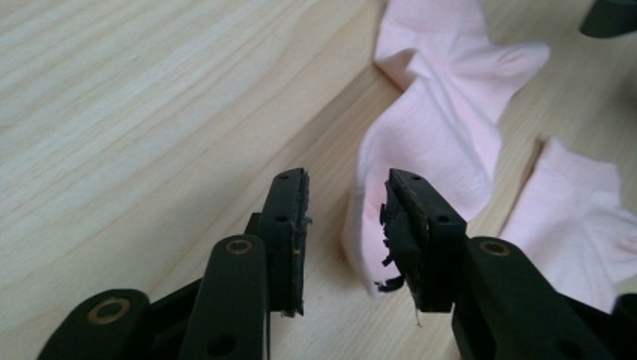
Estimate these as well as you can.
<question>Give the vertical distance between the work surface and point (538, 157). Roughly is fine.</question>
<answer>0 mm</answer>
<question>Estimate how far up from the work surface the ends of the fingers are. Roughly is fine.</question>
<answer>27 mm</answer>
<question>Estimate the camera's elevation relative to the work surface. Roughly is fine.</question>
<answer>130 mm</answer>
